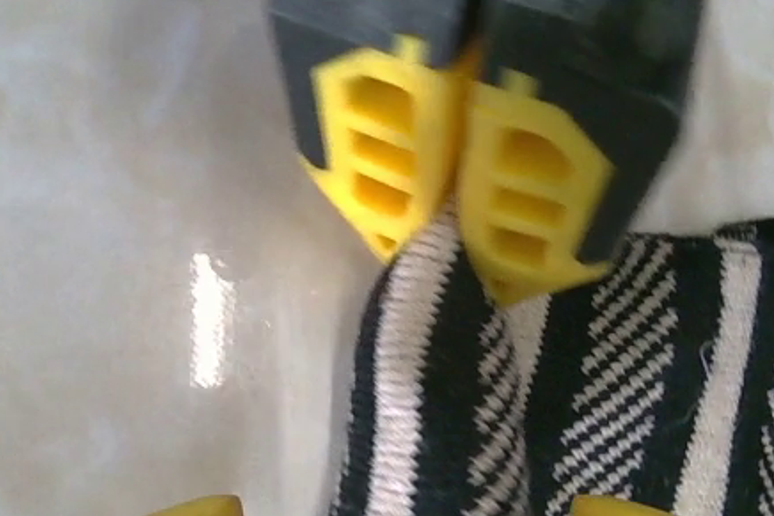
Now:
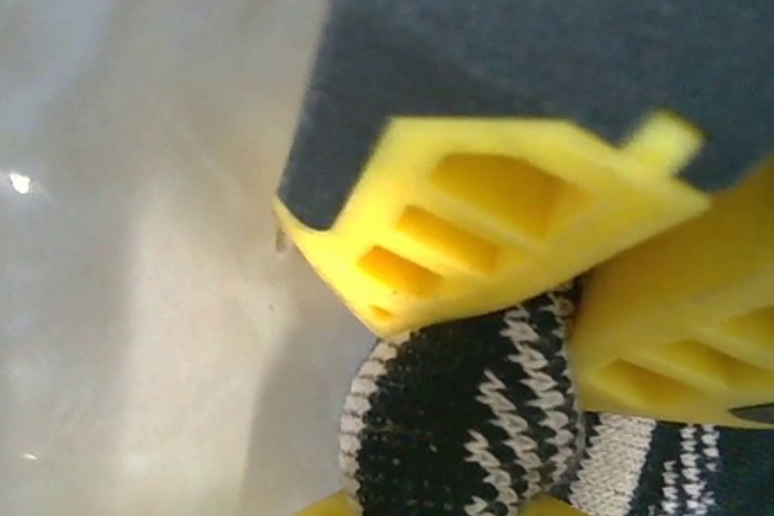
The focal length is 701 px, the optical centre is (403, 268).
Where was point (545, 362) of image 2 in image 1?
moved
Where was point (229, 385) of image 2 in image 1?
[295, 254]
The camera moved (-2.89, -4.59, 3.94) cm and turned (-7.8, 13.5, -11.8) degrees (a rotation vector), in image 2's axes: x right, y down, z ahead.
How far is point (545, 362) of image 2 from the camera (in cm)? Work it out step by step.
Same point in image 1: it moved, so can't triangulate
Depth ≈ 7.2 cm
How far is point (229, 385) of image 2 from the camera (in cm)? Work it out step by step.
Same point in image 1: (295, 254)
Lens distortion: small
Corrected for the turn = (295, 254) rotated by (7.8, -13.5, 11.8) degrees = (130, 112)
Parallax in y = 112 - 385 = -273 px
Pixels from centre = 112 - 268 = -156 px
Depth = (focal length * move down - pixels from centre * move ahead) / parallax = (701 * (-4.59) - (-156) * 3.94) / (-273) = (-3217.59 - (-614.64)) / (-273) = -2602.95 / (-273) = 9.5 cm
